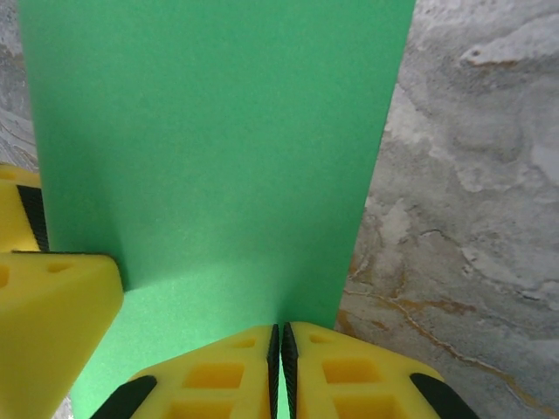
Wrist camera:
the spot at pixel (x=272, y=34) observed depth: 6.8 cm
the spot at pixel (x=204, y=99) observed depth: 7.6 cm
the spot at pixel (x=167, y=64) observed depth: 7.6 cm
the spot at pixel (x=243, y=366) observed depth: 6.9 cm
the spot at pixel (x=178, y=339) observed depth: 10.1 cm
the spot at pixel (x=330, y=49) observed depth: 6.5 cm
